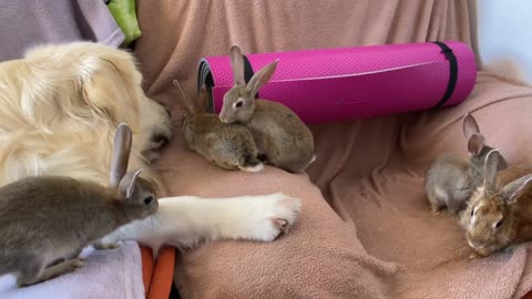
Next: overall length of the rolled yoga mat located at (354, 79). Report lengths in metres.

0.57 meters.

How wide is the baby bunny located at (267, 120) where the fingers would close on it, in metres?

0.08 meters.

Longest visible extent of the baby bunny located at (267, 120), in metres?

0.27 meters.

